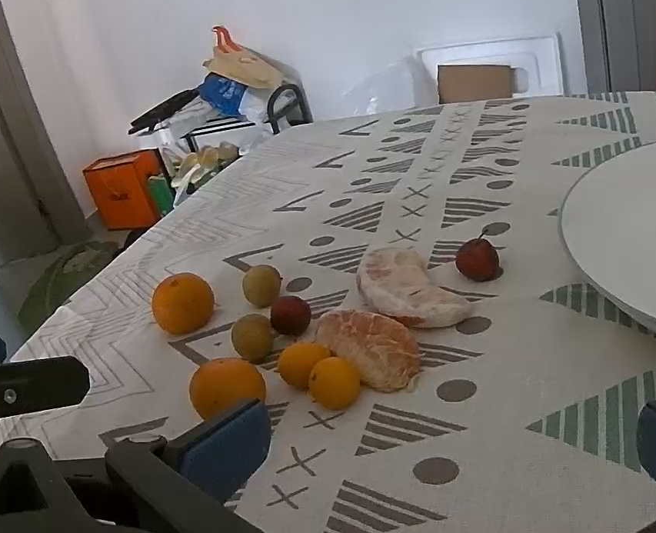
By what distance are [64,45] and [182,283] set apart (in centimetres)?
266.2

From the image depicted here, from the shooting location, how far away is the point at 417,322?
11.93 inches

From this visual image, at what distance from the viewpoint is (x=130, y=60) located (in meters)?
2.340

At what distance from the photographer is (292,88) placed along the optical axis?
2015mm

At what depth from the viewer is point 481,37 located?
167.9 centimetres

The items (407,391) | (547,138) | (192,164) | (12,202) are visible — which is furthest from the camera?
(12,202)

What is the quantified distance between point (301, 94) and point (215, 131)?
341 millimetres

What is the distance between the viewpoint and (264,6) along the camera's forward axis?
194.7 cm

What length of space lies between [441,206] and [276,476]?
23.5cm

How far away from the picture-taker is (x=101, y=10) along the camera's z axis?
7.407 feet

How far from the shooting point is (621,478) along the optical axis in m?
0.191

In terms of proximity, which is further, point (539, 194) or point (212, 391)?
point (539, 194)

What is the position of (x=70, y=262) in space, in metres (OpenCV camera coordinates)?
(-1.268, -0.018, 2.609)

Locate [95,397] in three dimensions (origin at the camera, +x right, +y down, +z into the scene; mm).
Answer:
(-154, 83, 347)

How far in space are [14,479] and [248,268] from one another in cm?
34.5

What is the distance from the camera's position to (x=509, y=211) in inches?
14.83

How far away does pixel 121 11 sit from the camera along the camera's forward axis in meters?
2.210

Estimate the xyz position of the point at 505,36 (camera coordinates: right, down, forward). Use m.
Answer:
(0.533, -0.729, 1.645)

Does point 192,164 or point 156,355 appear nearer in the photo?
point 156,355

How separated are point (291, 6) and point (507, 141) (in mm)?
1673

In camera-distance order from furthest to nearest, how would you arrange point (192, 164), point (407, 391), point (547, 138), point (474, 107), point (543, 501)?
point (192, 164) → point (474, 107) → point (547, 138) → point (407, 391) → point (543, 501)

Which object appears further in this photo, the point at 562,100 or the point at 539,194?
the point at 562,100

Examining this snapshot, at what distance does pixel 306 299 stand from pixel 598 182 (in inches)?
7.79
